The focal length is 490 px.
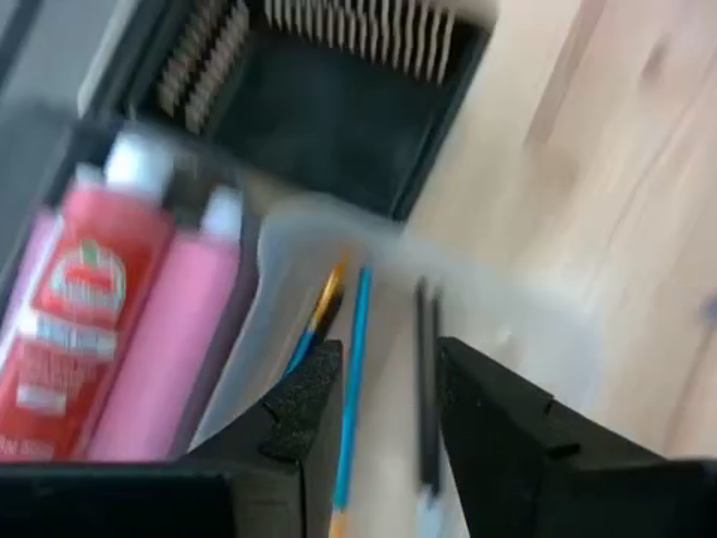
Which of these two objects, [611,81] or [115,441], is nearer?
[115,441]

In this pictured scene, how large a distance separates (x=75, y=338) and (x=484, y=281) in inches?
7.81

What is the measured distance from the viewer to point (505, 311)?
258 millimetres

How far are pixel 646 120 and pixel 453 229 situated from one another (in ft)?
0.382

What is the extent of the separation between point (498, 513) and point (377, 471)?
7.72 inches

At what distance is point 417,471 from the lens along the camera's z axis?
25.4 centimetres

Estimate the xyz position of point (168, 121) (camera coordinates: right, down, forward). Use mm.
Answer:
(-103, -80, 259)

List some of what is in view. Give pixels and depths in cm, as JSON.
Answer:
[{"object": "red tube", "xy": [63, 322], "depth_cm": 19.8}, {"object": "pink bottle", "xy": [168, 351], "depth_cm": 22.2}]

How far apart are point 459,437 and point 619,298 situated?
20.1cm

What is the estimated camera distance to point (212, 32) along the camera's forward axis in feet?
0.878

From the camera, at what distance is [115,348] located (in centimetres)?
21.1

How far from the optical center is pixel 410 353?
261 millimetres

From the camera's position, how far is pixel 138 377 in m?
0.220

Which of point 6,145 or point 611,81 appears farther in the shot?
point 611,81

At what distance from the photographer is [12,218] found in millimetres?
223

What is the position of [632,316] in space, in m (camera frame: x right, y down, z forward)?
(0.140, 0.024, 0.250)

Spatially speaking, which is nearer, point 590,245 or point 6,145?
point 6,145

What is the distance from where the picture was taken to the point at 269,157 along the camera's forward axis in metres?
0.284
